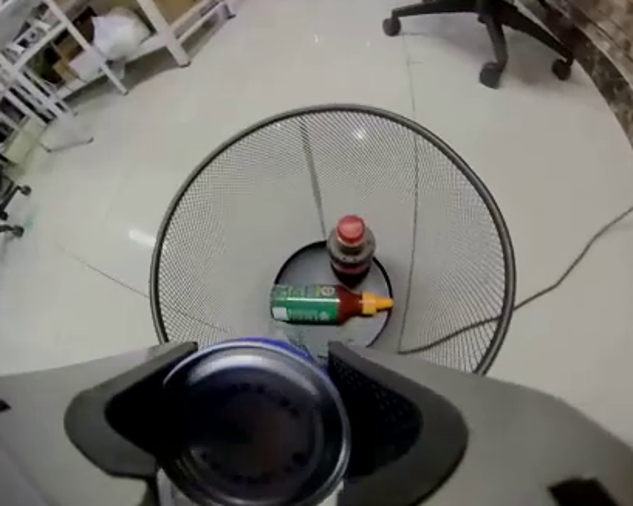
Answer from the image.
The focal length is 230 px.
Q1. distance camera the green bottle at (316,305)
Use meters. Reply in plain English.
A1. The z-distance from the camera to the green bottle at (316,305) is 0.344m.

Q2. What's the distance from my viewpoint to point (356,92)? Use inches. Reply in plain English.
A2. Point (356,92) sits 21.6in from the camera.

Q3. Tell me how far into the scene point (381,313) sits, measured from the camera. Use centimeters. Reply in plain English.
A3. In this image, the depth of point (381,313) is roughly 37.0cm.

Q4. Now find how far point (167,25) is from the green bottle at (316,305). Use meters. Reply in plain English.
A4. Between the green bottle at (316,305) and point (167,25), the distance is 1.186m.

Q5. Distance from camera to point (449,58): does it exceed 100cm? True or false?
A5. false

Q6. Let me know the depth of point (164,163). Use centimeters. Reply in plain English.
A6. Point (164,163) sits 56.5cm from the camera.

